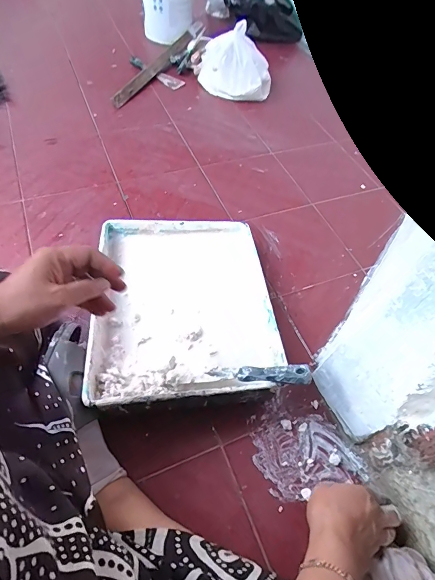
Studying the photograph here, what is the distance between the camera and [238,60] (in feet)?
3.214

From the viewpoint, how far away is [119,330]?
0.563m

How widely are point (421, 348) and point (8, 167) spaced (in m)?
0.894

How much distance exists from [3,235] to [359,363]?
67.6cm

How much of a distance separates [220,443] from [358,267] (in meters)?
0.446

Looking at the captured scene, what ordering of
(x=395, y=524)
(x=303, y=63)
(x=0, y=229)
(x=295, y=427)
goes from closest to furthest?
(x=395, y=524), (x=295, y=427), (x=0, y=229), (x=303, y=63)

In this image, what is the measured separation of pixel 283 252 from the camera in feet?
2.417

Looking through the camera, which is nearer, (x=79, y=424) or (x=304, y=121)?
(x=79, y=424)

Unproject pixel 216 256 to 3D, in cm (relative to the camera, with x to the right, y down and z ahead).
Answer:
(-0.1, -6.2, 66.4)

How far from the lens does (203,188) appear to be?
0.807 meters

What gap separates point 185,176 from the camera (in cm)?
82.8

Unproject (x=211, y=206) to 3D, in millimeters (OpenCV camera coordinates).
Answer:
(-13, -182, 775)

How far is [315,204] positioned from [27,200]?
2.064 feet

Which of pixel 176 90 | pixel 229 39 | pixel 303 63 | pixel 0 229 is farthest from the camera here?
pixel 303 63

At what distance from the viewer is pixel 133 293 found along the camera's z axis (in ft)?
2.003

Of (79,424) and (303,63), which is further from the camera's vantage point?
(303,63)

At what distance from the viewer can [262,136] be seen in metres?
0.955

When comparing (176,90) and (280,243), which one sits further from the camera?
(176,90)

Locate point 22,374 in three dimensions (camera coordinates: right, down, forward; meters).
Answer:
(-0.246, 0.107, 0.446)

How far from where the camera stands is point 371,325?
1.378 feet

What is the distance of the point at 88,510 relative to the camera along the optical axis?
327 mm

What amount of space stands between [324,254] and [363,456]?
0.385m

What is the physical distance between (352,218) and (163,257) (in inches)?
17.06
